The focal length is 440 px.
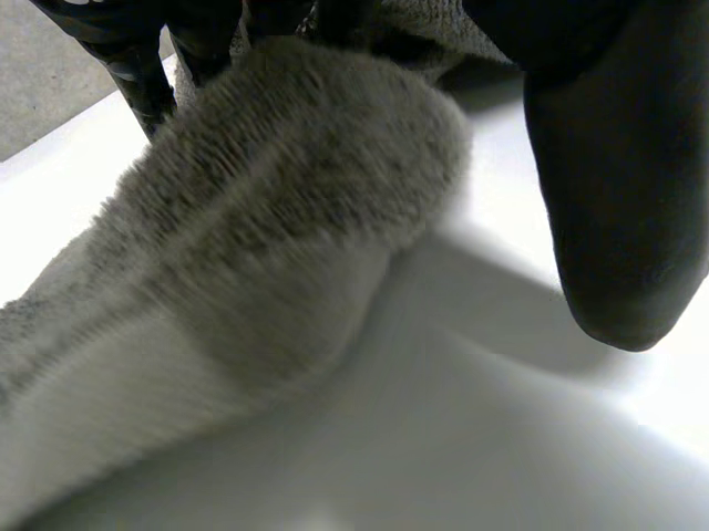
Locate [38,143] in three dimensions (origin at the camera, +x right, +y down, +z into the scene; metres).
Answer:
(-0.418, -0.166, 0.567)

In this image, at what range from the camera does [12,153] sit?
569 millimetres

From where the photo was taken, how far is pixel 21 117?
0.561 m

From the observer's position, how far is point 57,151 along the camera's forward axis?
1.678 ft

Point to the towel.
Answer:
(278,211)

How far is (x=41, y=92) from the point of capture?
0.563 m

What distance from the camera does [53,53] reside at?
0.555 meters

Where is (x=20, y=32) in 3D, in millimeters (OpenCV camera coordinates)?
(-410, -291, 530)

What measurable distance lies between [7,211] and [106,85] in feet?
0.852

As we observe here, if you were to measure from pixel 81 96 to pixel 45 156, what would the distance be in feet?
0.411

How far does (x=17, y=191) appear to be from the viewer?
462mm

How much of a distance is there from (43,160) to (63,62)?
0.158 meters

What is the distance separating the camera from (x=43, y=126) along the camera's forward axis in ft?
1.895

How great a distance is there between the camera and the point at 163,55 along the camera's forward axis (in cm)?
62.2
